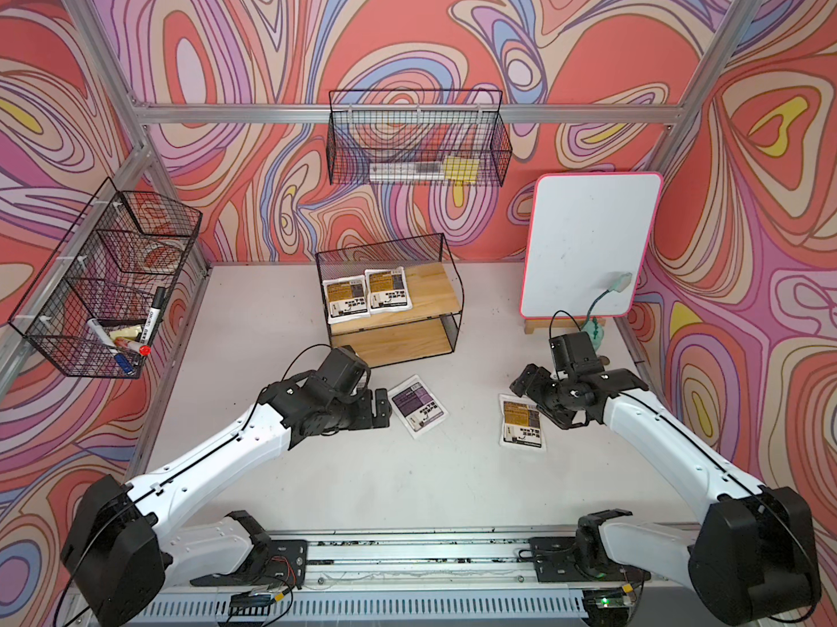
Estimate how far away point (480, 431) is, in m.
0.909
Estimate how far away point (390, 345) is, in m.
1.031
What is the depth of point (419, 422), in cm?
91.1
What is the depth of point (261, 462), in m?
0.518
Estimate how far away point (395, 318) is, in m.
0.899
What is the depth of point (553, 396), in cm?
73.0
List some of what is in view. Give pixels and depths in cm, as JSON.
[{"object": "pink framed whiteboard", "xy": [578, 241], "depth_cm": 96.3}]
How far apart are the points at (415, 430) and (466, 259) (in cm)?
56.7
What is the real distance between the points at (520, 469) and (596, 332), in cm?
35.5
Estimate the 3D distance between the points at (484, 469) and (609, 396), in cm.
36.9
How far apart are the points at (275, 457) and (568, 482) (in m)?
0.628
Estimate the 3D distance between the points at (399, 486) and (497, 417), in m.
0.263
